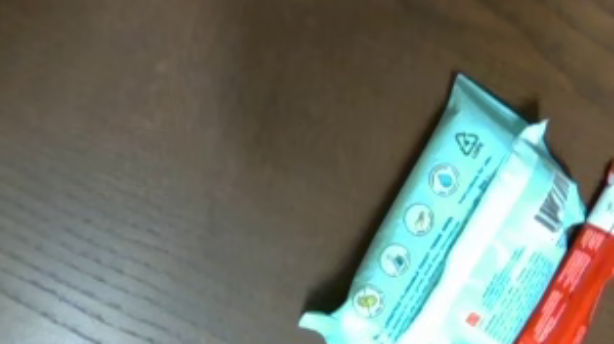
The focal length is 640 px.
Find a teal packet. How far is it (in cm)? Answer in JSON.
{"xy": [470, 245], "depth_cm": 25.3}
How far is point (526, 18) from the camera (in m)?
0.271
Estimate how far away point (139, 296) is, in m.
0.264
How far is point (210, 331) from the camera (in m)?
0.269
